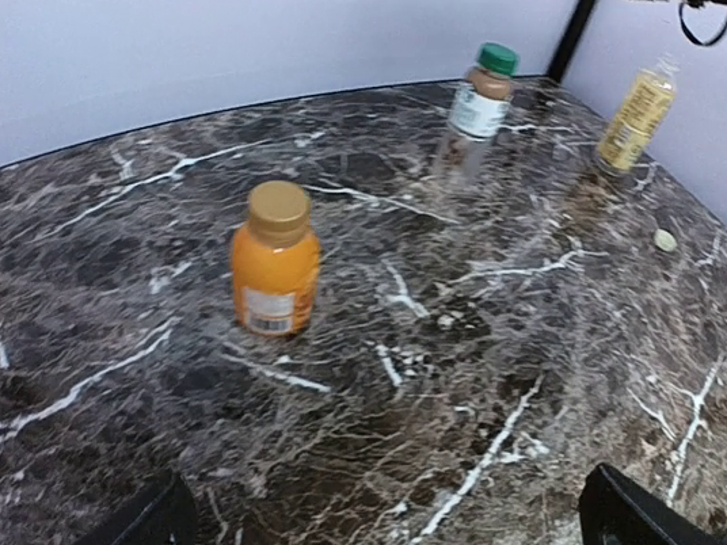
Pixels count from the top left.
Question: Is the close-up bottle located at (x=274, y=251) leftward or rightward of the gripper?
Answer: Left

Question: Is the white label located at (x=476, y=115) leftward or rightward of the gripper?
Answer: Right

Question: How far to go forward till I'm level with the white label located at (x=476, y=115)?
Answer: 0.410 metres

Question: Distance from the jaw tips to the close-up bottle located at (x=274, y=251) along the approach axis?
Answer: 0.204 metres

